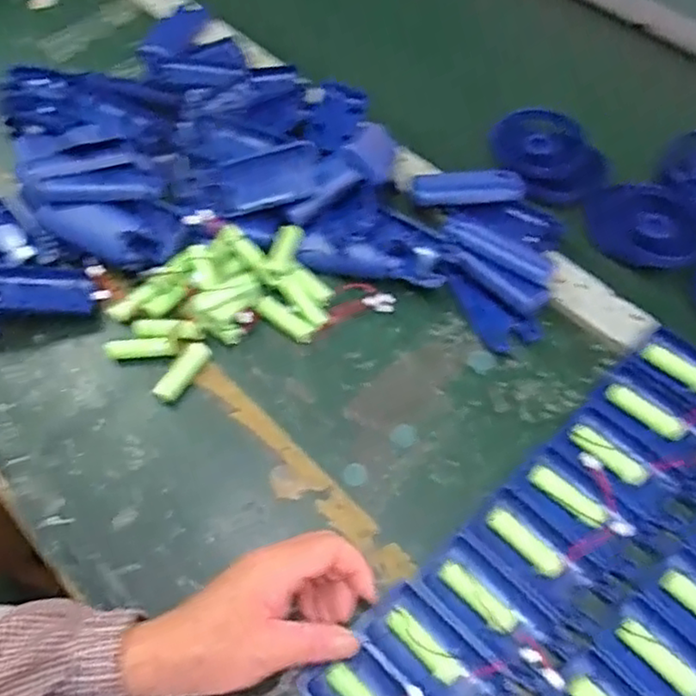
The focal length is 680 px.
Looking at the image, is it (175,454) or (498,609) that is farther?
(175,454)

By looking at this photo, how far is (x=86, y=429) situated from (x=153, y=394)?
0.054 m

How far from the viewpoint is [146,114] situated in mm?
617

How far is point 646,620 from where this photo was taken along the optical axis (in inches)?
16.39

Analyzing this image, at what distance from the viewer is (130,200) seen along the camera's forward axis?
1.798 ft

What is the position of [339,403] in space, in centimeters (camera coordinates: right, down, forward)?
(-0.6, 4.1, 50.1)

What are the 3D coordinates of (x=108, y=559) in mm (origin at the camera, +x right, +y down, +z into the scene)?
(-159, 140, 452)

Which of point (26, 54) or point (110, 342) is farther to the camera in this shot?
point (26, 54)

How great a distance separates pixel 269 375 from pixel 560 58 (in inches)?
43.13

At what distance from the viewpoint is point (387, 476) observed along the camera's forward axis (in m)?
0.475

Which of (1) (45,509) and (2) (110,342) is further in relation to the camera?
(2) (110,342)

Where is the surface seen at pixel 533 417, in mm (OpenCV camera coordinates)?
(135, 51, 495)

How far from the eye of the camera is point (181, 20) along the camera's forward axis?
72.8 cm

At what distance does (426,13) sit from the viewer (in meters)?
1.373

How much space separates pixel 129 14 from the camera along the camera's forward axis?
748 mm

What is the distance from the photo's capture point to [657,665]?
1.325 ft

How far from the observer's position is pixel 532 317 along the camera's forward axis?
528mm

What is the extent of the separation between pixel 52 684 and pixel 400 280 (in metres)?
0.354

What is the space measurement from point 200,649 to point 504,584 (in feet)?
0.622

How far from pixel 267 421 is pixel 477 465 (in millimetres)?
153

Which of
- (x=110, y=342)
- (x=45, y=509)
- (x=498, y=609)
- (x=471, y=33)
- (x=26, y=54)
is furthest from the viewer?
(x=471, y=33)

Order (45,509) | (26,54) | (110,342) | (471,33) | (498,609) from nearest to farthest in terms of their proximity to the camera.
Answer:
(498,609) < (45,509) < (110,342) < (26,54) < (471,33)

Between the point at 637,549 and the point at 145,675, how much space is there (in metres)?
0.304
